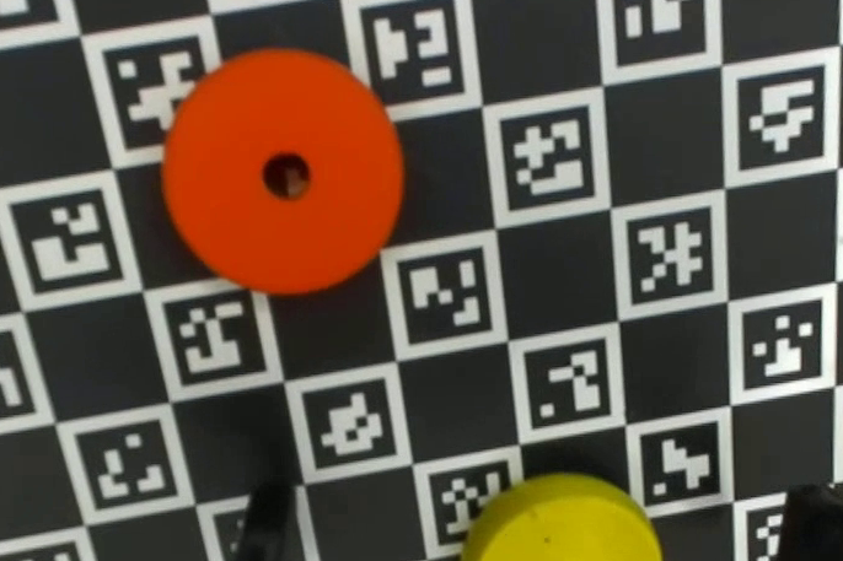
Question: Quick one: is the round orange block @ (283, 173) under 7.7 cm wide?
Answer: Yes.

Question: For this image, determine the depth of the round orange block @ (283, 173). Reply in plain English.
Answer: It's 14.4 cm away.

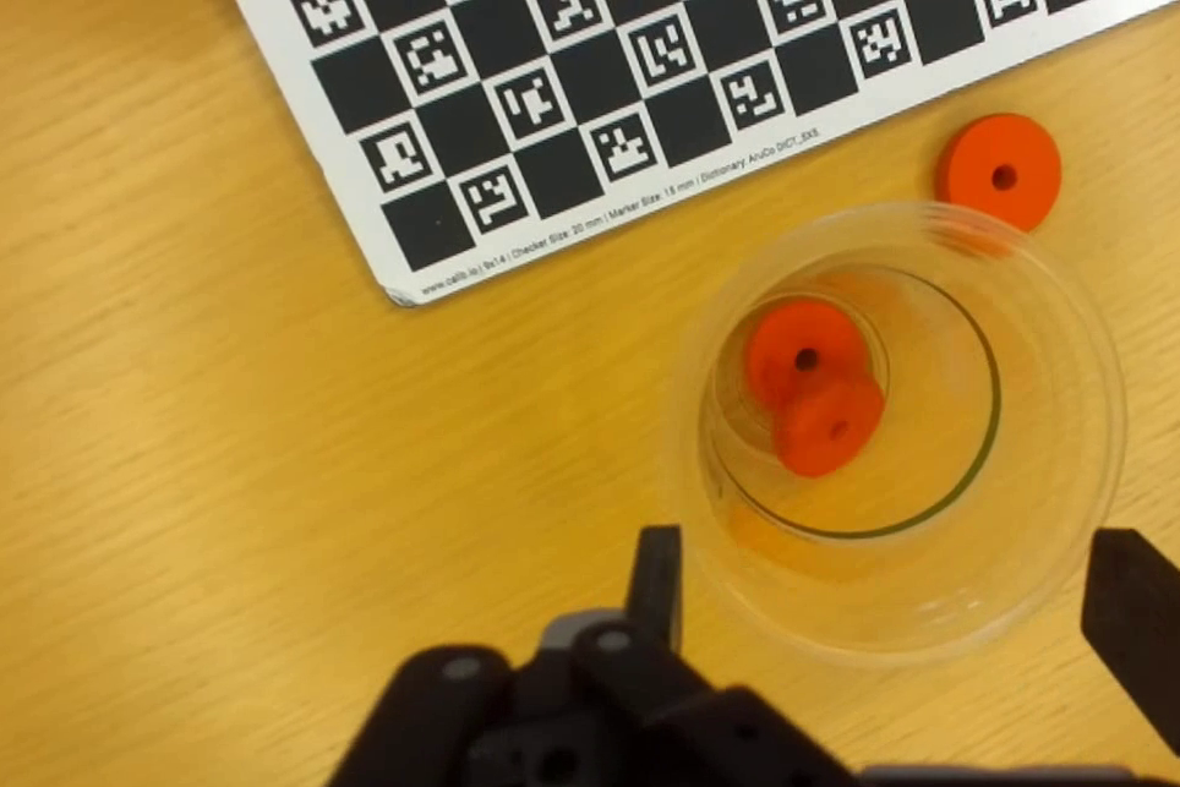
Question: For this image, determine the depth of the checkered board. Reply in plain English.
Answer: It's 25.2 cm away.

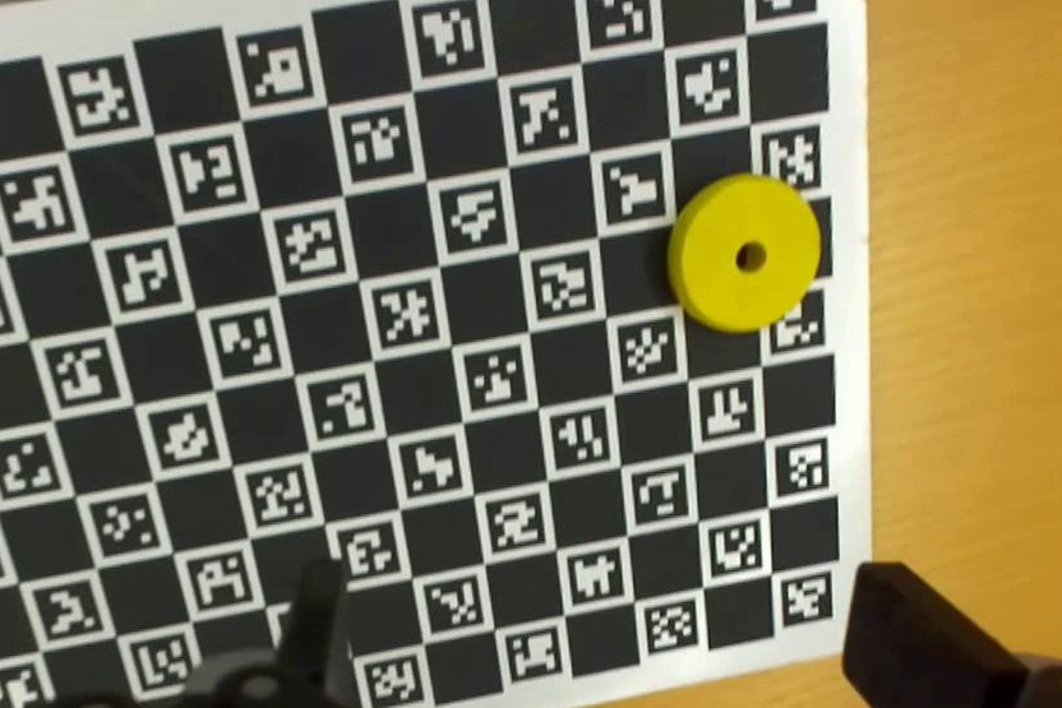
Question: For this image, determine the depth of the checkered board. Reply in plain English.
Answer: It's 22.4 cm away.

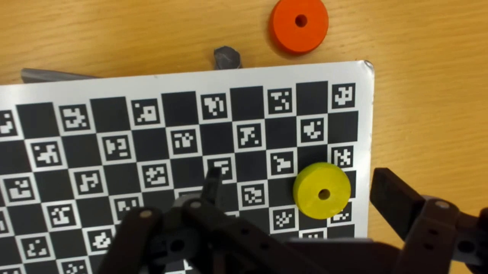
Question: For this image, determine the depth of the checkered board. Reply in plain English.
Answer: It's 16.6 cm away.

